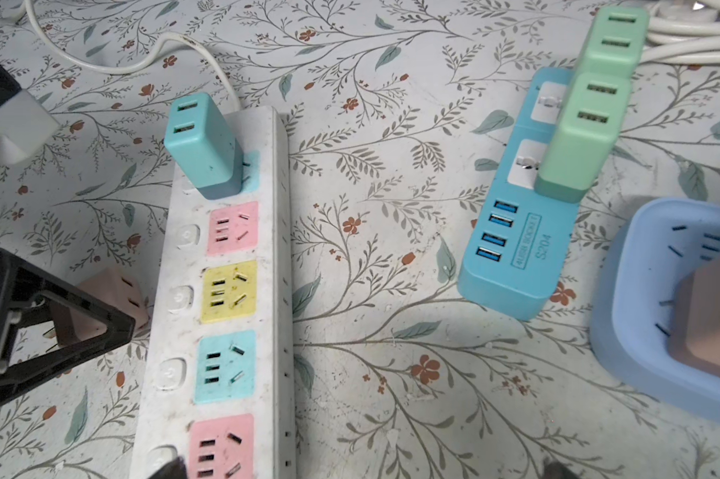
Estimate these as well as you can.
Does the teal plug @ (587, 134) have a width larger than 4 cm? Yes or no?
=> No
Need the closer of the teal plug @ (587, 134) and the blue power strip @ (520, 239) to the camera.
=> teal plug
